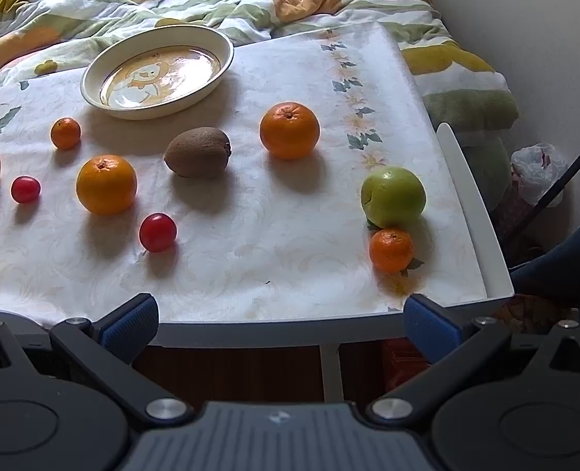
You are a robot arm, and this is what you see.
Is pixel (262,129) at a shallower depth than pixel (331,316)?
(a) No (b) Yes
a
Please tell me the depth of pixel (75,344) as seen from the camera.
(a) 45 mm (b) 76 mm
b
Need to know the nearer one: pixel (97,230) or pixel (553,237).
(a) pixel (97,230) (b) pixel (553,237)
a
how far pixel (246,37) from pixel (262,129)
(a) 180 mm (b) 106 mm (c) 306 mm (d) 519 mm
d
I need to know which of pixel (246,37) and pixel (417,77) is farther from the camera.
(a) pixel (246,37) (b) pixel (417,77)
a
